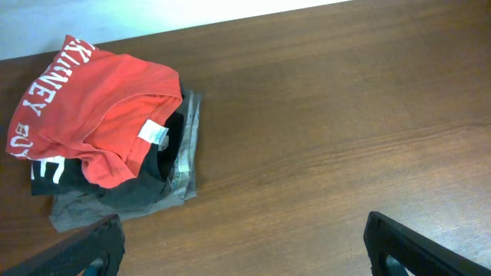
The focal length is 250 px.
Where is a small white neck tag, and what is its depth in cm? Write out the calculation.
Pixel: (152, 133)
Edge pixels: (142, 127), (163, 138)
Size in pixels = sqrt((163 - 142)**2 + (138 - 127)**2) = 24 px
Physical size ~ 3.8 cm
Distance from the camera = focal length * physical size / size in pixels = 250 * 3.8 / 24 = 39.6 cm
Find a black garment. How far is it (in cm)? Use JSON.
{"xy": [162, 156], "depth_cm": 45.7}
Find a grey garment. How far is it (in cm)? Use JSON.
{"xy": [116, 201], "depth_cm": 38.5}
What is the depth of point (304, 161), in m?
0.514
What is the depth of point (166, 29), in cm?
61.0
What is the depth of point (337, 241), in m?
0.463
